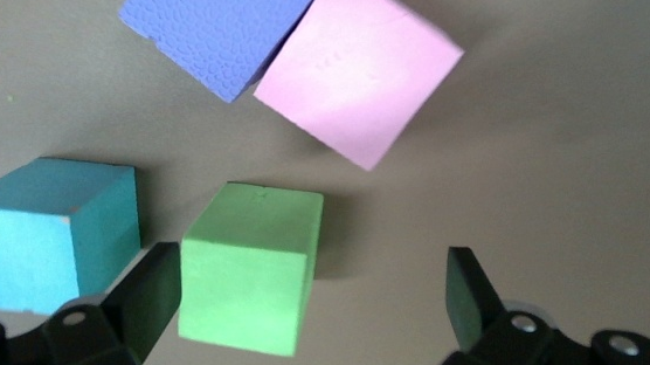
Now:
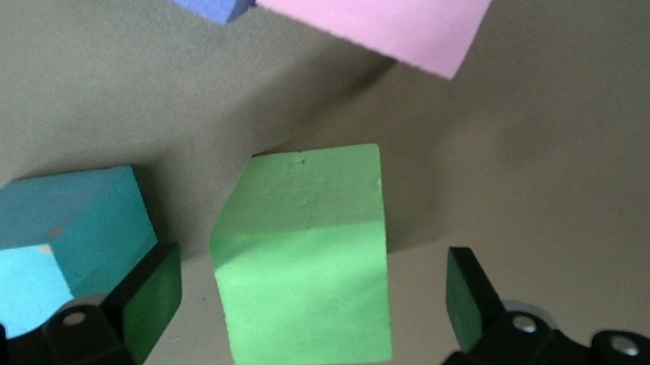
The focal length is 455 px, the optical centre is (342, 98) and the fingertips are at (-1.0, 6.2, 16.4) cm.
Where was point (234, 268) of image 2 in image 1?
[196, 264]
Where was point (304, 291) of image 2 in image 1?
[241, 292]
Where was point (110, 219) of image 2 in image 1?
[111, 206]
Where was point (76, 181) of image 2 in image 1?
[91, 171]
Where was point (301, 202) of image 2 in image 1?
[254, 227]
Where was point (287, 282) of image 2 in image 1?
[231, 283]
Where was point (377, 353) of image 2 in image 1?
[282, 349]
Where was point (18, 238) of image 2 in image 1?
[42, 206]
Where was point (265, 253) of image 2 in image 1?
[220, 258]
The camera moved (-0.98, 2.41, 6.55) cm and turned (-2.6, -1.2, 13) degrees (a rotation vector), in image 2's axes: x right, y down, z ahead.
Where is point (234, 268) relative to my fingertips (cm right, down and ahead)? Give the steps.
Match in image 1: (196, 264)
Lens distortion: small
Without the rotation = (196, 264) rotated by (2.6, 1.2, -13) degrees = (246, 267)
Shift in x = 246 - 234 = 12 px
Pixels from centre = 246 - 342 = -96 px
Depth = (focal length * move right - pixels from centre * move ahead) / shift = (455 * (-0.98) - (-96) * 6.55) / 12 = (-445.9 - (-628.8)) / 12 = 182.9 / 12 = 15.2 cm
Right of the camera = (x - centre x) * depth / focal length = (234 - 342) * 15.2 / 455 = -3.6 cm
Down from the camera = (y - centre y) * depth / focal length = (268 - 98) * 15.2 / 455 = 5.7 cm
From the fingertips = (right, down, depth) - fingertips = (-3.6, 5.7, 15.2) - (-1.0, 6.2, 16.4) = (-2.6, -0.5, -1.2) cm
Between the fingers? maybe
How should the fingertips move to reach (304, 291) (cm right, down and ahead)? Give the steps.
Match in image 1: (241, 292)
Lens distortion: small
Without the rotation = (241, 292) rotated by (2.6, 1.2, -13) degrees = (295, 284)
Shift in x = 295 - 304 = -9 px, too small to triangulate
Estimated depth ~ 15.6 cm
Right of the camera = (x - centre x) * depth / focal length = (304 - 342) * 15.6 / 455 = -1.3 cm
Down from the camera = (y - centre y) * depth / focal length = (291 - 98) * 15.6 / 455 = 6.6 cm
From the fingertips = (right, down, depth) - fingertips = (-1.3, 6.6, 15.6) - (-1.0, 6.2, 16.4) = (-0.3, 0.4, -0.8) cm
Between the fingers? yes
